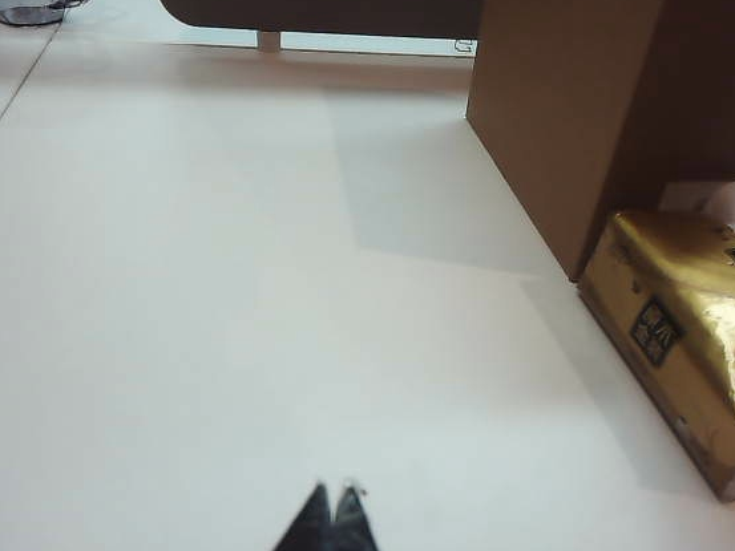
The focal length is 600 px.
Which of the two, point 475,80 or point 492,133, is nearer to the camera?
point 492,133

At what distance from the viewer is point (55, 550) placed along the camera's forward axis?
0.687ft

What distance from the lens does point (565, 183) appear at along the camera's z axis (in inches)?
13.88

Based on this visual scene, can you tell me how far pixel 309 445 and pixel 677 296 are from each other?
0.174m

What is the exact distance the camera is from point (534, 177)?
1.295 ft

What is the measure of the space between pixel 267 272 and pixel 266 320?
39mm

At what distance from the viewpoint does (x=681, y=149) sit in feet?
0.997

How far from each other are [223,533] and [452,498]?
86 mm

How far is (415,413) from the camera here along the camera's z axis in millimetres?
267

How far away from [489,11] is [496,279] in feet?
0.761

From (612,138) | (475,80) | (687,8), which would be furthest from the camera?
(475,80)

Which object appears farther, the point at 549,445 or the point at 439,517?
the point at 549,445

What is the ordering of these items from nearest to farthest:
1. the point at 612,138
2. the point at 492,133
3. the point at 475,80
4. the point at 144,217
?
the point at 612,138 < the point at 144,217 < the point at 492,133 < the point at 475,80

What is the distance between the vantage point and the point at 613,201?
31.9 cm

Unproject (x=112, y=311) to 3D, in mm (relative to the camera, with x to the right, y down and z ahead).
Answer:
(-125, 18, 303)

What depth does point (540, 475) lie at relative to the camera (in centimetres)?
24.7

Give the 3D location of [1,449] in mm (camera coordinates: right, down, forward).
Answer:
(-139, 66, 238)

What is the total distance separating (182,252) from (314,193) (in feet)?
0.335

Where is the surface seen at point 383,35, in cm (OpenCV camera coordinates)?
(1.6, -24.6, 61.5)

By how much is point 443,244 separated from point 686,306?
0.490 feet

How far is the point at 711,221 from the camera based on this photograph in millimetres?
298

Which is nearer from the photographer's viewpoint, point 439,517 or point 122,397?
point 439,517

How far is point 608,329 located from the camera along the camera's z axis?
0.314 m
